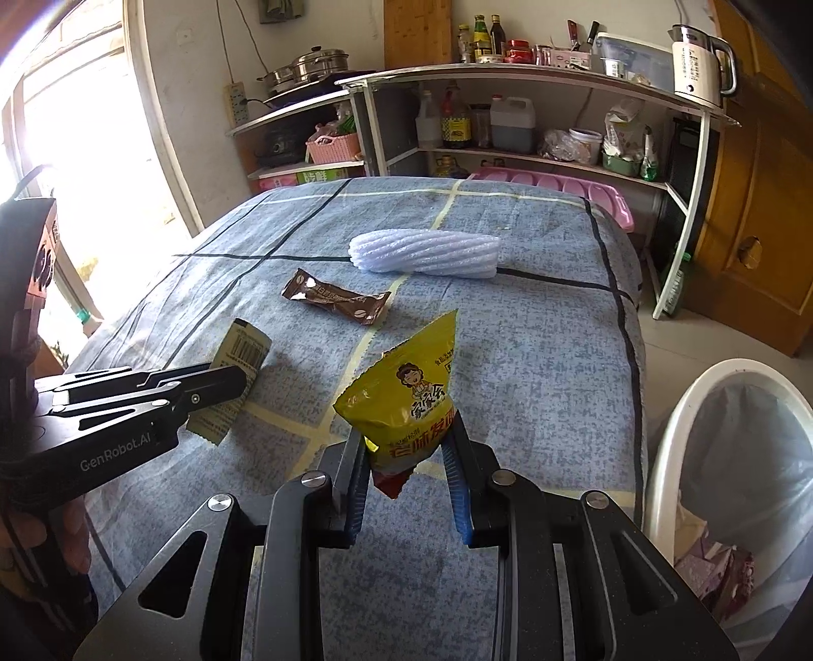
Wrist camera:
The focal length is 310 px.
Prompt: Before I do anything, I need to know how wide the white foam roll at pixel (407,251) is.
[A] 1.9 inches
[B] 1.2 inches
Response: B

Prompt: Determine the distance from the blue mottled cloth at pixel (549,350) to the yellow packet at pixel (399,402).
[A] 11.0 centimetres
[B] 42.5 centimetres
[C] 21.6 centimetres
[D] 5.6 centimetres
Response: A

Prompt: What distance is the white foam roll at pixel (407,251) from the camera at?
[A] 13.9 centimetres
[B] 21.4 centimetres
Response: B

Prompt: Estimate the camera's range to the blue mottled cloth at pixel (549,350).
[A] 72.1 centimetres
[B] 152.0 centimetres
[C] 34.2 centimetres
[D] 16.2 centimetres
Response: D

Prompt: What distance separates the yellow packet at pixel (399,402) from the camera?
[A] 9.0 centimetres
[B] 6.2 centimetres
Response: A

